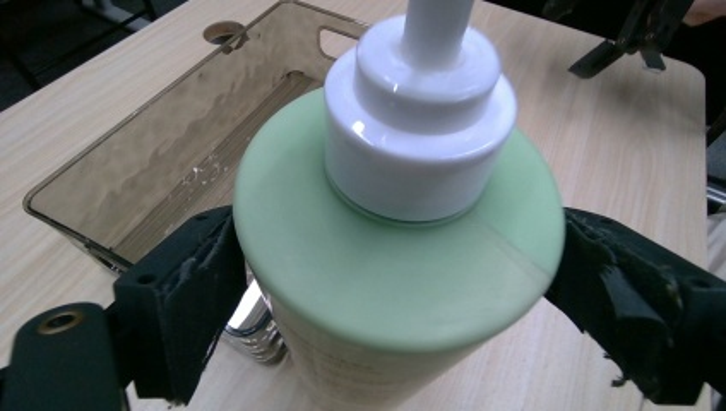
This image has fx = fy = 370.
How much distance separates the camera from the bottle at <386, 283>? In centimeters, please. 6.6 centimeters or so.
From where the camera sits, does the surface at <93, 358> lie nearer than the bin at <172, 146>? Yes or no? yes
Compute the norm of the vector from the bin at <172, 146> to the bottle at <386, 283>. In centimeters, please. My estimate is 26.9 centimeters.
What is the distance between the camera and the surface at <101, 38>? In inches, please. I'd estimate 52.7 inches.
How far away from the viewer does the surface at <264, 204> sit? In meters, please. The depth is 0.075 meters.
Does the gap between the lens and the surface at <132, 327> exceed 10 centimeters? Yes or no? no
